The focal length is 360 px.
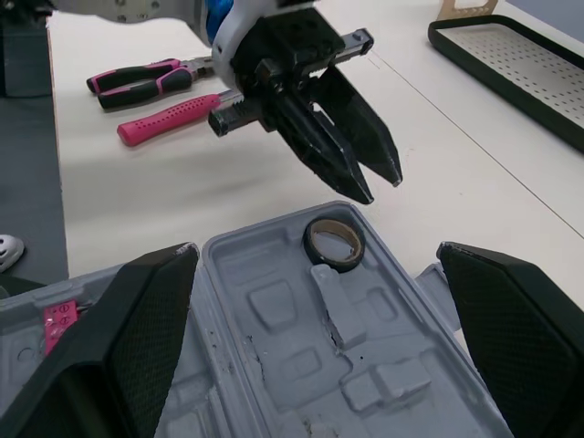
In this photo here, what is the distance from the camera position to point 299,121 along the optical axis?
18.5cm

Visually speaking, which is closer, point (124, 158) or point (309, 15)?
point (309, 15)

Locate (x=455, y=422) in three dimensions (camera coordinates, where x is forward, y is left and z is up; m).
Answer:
(0.192, -0.089, -0.110)

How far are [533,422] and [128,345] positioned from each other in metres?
0.076

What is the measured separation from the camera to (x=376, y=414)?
191mm

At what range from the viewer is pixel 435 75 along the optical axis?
462 mm

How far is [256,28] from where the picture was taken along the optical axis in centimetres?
18.4

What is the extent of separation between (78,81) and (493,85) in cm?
48.6

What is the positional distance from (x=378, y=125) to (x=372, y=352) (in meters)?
0.131

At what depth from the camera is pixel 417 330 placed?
0.726ft

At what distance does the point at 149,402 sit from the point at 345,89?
0.585ft

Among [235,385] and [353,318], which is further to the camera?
[353,318]

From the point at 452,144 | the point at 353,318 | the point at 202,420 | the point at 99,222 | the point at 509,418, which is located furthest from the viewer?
the point at 452,144

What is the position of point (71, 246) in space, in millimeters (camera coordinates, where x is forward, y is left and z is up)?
(245, 153, -19)

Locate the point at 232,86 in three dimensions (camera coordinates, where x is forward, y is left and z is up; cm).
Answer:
(20.7, 3.5, 7.8)

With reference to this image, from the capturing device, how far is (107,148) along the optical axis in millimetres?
315

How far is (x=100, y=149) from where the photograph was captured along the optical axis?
313mm

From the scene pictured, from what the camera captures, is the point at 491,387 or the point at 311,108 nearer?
the point at 491,387

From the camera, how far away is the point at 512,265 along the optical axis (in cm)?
7.5

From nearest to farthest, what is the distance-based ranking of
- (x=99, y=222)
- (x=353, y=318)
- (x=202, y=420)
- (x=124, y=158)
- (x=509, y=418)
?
(x=509, y=418) < (x=202, y=420) < (x=353, y=318) < (x=99, y=222) < (x=124, y=158)

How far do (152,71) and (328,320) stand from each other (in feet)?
1.068

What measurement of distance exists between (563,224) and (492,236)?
79mm

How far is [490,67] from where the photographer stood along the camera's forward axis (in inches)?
17.27
